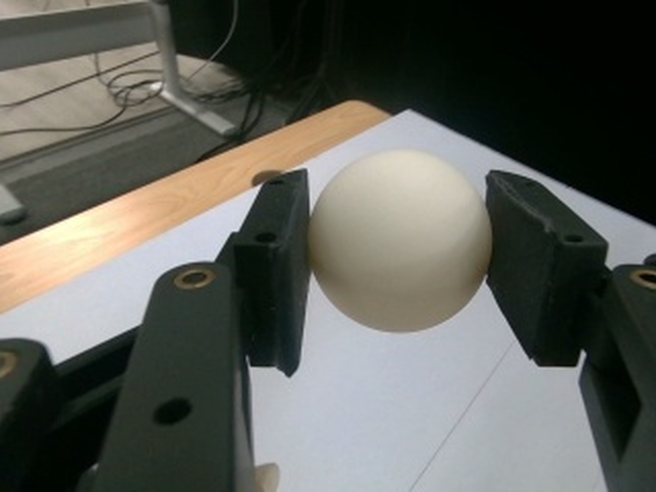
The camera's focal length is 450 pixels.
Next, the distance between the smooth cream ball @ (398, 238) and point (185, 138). about 1.90 metres
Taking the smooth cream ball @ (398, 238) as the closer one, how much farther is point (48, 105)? about 1.85 metres
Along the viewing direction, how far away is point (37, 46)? about 1.58 metres
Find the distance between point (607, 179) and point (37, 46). about 1.82 metres
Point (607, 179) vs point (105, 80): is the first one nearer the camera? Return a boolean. true
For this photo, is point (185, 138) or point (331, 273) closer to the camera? point (331, 273)
